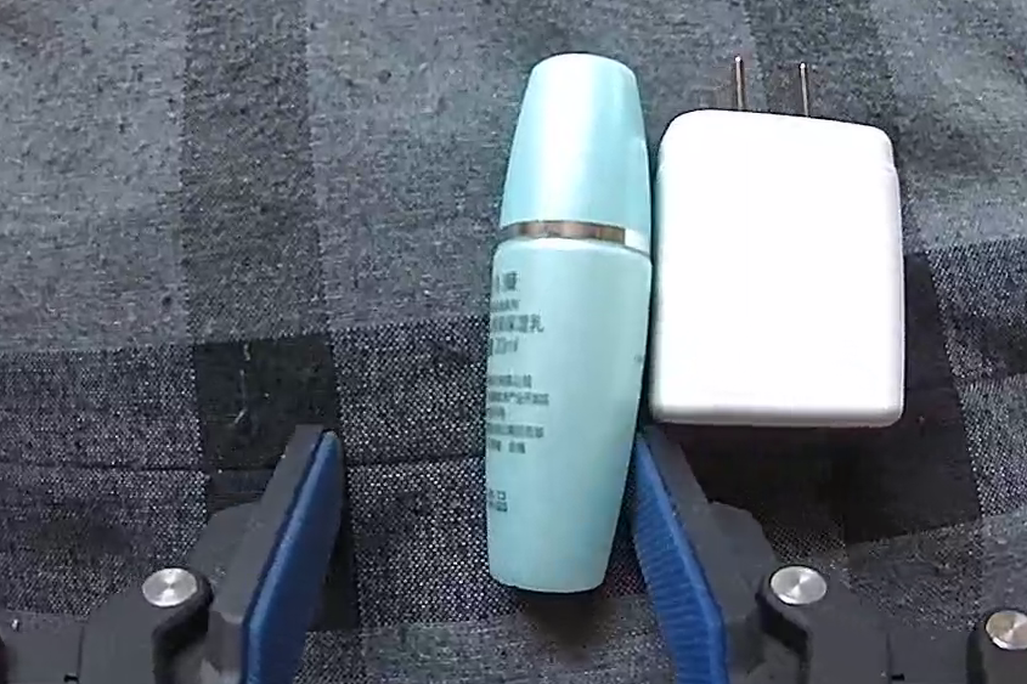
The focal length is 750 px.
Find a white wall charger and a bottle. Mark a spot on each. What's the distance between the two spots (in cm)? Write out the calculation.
White wall charger: at (779, 243), depth ≈ 11.1 cm
Bottle: at (570, 265), depth ≈ 11.3 cm
Offset in the image plane ≈ 3.3 cm
Depth offset = 11.3 - 11.1 = 0.2 cm
Straight-line distance = √(offset in the image plane² + depth offset²) = √(3.3² + 0.2²) = 3.3 cm
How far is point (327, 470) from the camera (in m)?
0.11
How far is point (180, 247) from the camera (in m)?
0.13
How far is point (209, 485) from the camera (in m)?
0.12
